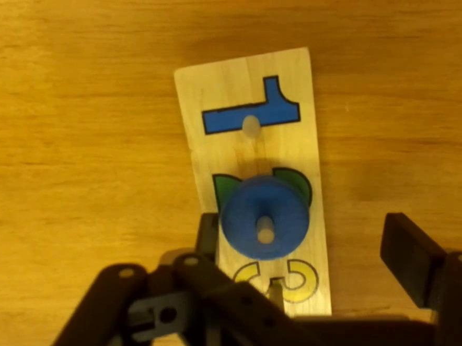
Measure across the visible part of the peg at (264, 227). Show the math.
True size ≈ 1.2 cm
Edge pixels: (264, 215), (266, 243)
Size in the image = √((266 − 264)² + (243 − 215)²) = 28 px
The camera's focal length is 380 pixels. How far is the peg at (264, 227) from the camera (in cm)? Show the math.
Depth = focal length × true size / size in the image = 380 × 1.2 / 28 = 16.3 cm
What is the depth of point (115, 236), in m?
0.191
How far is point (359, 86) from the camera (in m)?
0.161
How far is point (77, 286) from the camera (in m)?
0.202
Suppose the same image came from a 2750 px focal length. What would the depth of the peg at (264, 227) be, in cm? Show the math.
Depth = focal length × true size / size in the image = 2750 × 1.2 / 28 = 117.9 cm
